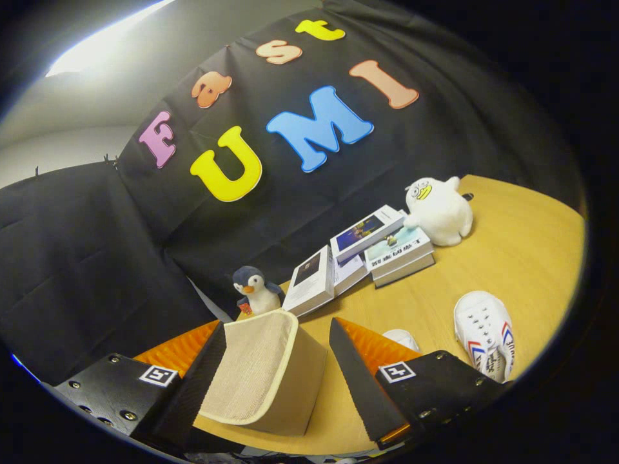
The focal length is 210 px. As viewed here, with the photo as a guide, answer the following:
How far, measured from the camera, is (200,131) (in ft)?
2.659

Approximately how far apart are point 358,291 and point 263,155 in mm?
700

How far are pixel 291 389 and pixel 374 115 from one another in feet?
3.191

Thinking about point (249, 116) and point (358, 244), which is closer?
point (358, 244)

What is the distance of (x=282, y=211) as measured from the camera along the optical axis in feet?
2.980

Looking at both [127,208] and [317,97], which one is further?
[127,208]

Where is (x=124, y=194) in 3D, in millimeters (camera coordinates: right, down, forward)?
(-1097, -281, 901)

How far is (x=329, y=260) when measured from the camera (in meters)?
0.653

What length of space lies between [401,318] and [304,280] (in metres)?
0.324

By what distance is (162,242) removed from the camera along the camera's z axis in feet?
3.363

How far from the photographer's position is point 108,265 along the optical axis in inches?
25.65

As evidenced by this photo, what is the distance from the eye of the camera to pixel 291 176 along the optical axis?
848 millimetres

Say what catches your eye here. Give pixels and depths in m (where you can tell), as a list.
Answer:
- small penguin plush (257, 291): 0.631 m
- wooden table (509, 244)
- beige fabric storage box (302, 386): 0.250 m
- white duck plush (438, 210): 0.437 m

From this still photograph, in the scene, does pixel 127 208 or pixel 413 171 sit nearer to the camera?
pixel 413 171

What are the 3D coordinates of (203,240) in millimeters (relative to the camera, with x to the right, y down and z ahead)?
(-550, 49, 1004)

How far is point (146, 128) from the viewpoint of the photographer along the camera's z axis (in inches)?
32.30

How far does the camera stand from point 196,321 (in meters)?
0.928

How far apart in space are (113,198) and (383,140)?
1.438 meters
